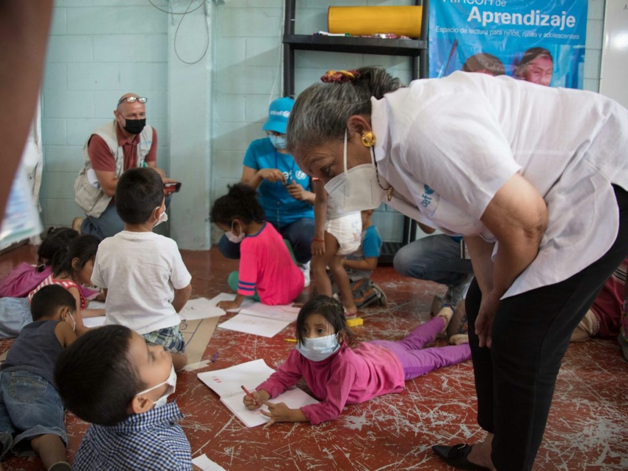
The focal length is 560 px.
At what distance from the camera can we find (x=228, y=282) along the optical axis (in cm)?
351

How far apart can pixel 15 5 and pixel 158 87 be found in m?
4.49

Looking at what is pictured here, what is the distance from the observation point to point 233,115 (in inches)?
181

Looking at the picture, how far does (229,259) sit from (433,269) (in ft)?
5.91

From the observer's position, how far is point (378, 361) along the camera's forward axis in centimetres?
219

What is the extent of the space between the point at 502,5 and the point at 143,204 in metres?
3.61

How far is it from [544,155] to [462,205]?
22 cm

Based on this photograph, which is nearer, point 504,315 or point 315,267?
point 504,315

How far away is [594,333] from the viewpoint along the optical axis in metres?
2.81

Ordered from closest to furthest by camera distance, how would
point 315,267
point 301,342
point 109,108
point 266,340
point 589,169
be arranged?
1. point 589,169
2. point 301,342
3. point 266,340
4. point 315,267
5. point 109,108

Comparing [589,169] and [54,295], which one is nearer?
[589,169]

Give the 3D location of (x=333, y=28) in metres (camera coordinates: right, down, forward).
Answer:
(0.15, -1.55, 4.15)

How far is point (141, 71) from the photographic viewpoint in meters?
4.55

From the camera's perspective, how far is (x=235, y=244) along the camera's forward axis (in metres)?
3.62

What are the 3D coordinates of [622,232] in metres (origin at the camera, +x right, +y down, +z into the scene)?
(0.62, -0.01, 1.14)

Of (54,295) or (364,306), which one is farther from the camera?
(364,306)

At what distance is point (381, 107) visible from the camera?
1.18m

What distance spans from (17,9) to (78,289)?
7.67 ft

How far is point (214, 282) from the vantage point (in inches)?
143

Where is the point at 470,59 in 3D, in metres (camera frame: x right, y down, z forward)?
(1.25, -1.41, 4.48)

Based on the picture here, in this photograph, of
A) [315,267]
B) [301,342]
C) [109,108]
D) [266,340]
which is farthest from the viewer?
[109,108]

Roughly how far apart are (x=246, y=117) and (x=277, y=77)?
0.41 metres

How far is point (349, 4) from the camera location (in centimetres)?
447
